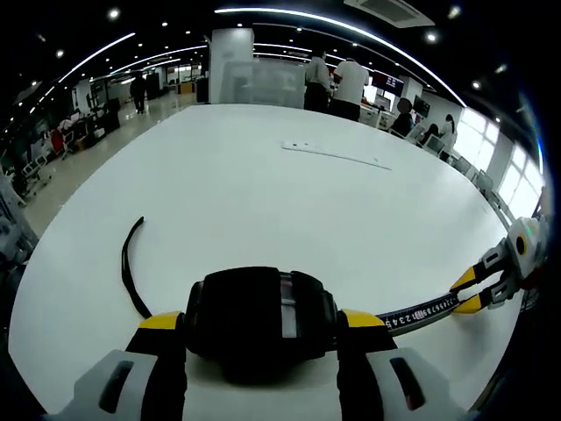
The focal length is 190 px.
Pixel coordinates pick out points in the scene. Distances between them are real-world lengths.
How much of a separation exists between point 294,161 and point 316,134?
0.223 metres

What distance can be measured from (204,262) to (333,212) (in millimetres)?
174

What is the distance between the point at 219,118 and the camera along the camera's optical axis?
538 millimetres

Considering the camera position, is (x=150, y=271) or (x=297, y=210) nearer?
(x=150, y=271)

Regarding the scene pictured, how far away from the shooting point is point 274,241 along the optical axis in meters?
0.198

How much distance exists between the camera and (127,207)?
21.4 centimetres

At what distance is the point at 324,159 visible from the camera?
36.3 cm

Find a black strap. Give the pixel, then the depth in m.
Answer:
[128, 278], 0.142 m

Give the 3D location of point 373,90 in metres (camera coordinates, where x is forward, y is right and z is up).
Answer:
(2.996, 2.415, 3.066)

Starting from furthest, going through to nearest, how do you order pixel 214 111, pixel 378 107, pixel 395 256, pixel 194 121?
pixel 378 107 > pixel 214 111 > pixel 194 121 > pixel 395 256

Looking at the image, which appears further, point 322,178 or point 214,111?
point 214,111

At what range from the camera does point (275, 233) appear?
20.6 centimetres

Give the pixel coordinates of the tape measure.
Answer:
[259,315]

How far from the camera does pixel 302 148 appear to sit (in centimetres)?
39.0

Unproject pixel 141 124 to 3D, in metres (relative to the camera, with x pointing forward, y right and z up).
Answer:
(2.836, -2.727, 2.071)

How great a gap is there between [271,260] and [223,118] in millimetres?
545

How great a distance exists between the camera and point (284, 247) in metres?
0.193

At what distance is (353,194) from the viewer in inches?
10.99

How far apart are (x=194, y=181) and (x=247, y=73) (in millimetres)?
920
